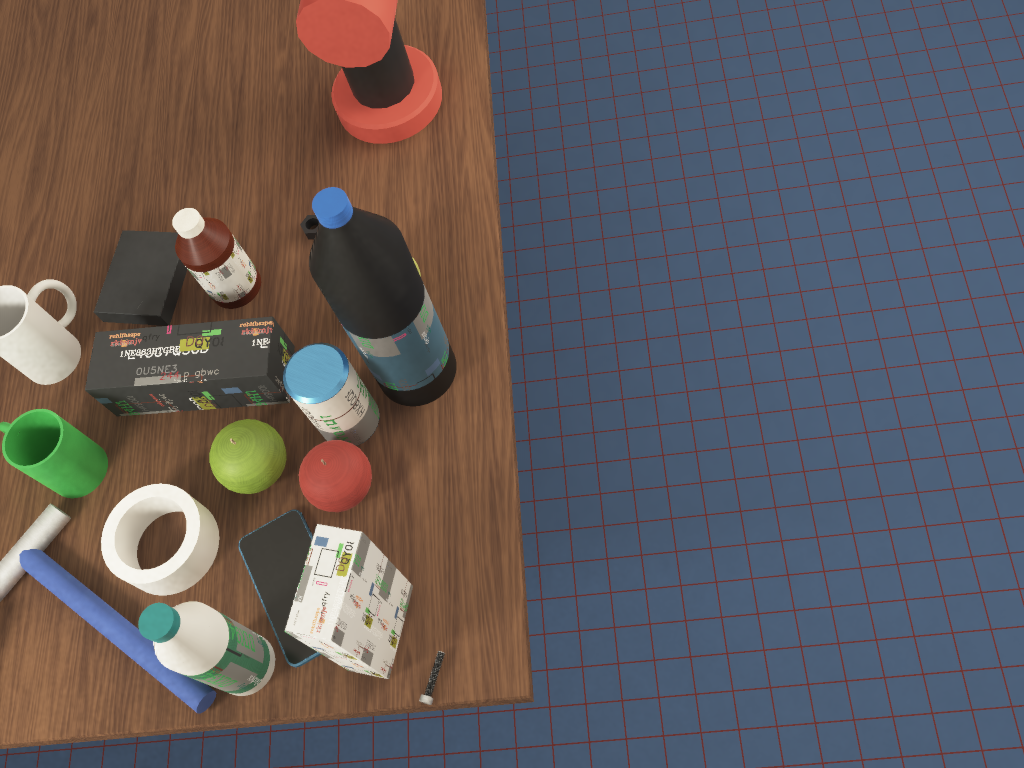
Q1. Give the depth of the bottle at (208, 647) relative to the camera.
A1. 86.6 centimetres

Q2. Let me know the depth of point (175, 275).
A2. 119.1 centimetres

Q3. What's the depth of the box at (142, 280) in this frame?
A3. 119.0 centimetres

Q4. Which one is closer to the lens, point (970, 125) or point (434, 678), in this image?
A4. point (434, 678)

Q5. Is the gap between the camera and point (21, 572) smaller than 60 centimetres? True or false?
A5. false

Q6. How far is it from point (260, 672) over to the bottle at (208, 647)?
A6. 11.3 centimetres

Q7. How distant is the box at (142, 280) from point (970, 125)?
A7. 158.7 centimetres

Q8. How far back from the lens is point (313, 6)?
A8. 107.1 centimetres

